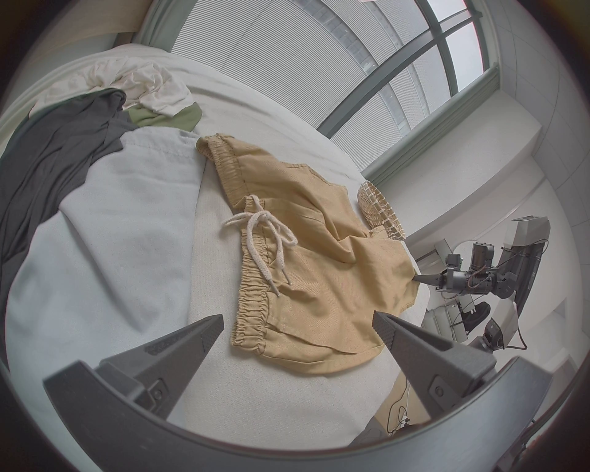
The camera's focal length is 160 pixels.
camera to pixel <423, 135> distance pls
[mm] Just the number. 1286
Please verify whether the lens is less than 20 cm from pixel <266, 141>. nope
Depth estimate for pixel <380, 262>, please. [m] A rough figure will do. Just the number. 0.27
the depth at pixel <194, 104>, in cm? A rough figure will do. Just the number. 24
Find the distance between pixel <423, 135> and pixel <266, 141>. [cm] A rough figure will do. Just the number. 197
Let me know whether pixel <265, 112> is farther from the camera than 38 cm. yep
